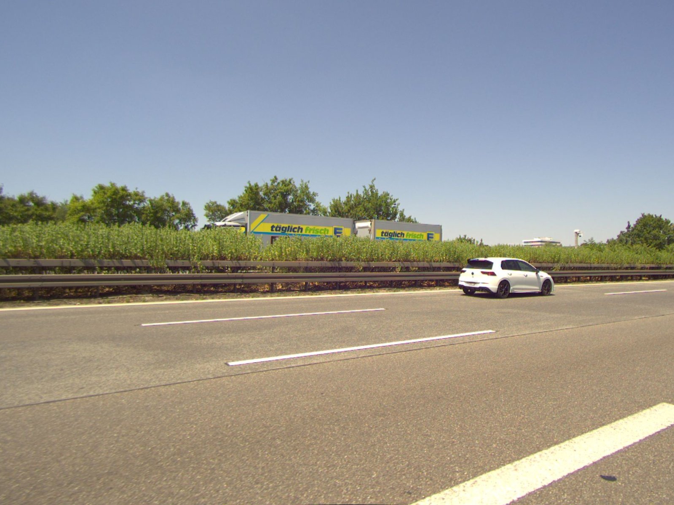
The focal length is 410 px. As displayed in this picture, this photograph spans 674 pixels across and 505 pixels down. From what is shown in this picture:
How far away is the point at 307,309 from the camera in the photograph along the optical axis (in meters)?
10.2

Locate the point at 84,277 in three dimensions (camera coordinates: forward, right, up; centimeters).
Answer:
(1170, -694, -66)

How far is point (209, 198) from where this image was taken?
119 ft

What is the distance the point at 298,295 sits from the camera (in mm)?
13418

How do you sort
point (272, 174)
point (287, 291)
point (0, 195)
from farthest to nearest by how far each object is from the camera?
point (272, 174) > point (0, 195) > point (287, 291)

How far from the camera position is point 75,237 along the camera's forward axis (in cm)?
1184

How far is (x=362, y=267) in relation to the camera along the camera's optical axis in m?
16.9

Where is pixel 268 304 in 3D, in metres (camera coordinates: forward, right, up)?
(11.25, -1.82, -1.36)

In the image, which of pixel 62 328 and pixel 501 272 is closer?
pixel 62 328

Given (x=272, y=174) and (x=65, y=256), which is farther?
(x=272, y=174)

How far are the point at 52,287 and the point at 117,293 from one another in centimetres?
168

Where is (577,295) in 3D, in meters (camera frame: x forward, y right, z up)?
(15.02, 8.94, -1.52)

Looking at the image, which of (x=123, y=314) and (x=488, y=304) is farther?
(x=488, y=304)

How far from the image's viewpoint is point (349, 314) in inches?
376

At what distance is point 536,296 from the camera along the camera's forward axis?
14.3 metres

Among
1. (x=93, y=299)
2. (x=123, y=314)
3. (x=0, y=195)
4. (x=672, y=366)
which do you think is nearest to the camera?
(x=672, y=366)

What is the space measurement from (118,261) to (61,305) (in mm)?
2221

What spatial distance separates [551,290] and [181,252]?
46.4 feet

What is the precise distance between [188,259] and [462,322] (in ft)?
28.3

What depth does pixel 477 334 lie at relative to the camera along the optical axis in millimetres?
7532

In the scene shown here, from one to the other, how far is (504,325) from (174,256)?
9.92 metres

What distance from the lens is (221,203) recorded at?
123 feet

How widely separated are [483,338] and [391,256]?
10.5m
